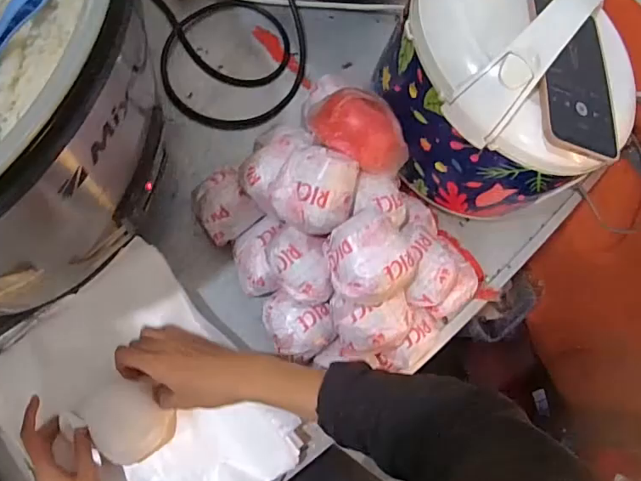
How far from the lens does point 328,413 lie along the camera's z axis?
0.42 metres

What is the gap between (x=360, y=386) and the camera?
0.43 m

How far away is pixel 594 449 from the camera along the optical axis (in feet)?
4.17

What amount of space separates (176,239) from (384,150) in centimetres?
24.6

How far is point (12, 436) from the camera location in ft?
1.52

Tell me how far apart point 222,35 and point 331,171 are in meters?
0.30

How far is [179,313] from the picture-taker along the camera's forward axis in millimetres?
509

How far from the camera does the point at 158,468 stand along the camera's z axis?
49.4 cm

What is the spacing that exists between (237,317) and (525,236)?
1.250 ft

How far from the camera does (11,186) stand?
0.25 metres

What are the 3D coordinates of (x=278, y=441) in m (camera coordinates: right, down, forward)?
(-0.039, 0.203, 0.503)

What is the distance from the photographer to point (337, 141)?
0.50 meters

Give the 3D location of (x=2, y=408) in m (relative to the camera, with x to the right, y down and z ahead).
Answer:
(-0.337, 0.179, 0.464)

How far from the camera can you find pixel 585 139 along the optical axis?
1.317 feet

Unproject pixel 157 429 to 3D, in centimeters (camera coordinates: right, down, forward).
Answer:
(-16.0, 18.9, 48.1)
